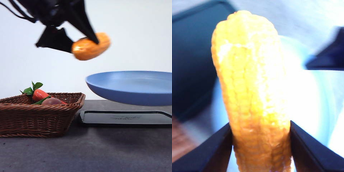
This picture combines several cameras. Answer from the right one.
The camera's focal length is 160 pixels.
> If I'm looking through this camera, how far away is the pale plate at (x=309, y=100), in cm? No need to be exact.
32 cm
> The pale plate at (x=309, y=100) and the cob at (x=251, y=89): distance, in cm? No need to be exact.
26 cm
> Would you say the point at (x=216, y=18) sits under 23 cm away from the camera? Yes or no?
no
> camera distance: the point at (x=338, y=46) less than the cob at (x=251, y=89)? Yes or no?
no
